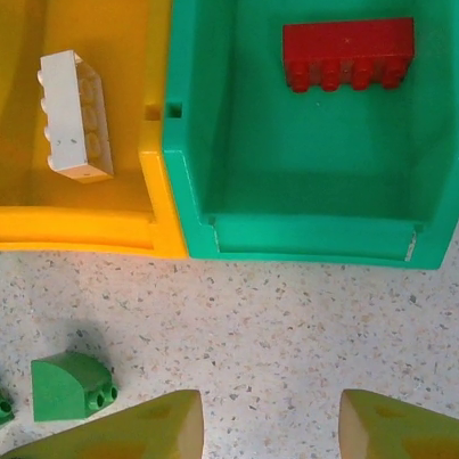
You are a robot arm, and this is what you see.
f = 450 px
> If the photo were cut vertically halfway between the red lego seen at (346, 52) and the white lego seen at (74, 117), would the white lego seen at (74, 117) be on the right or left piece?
left
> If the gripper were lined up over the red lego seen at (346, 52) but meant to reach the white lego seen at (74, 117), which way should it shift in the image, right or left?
left
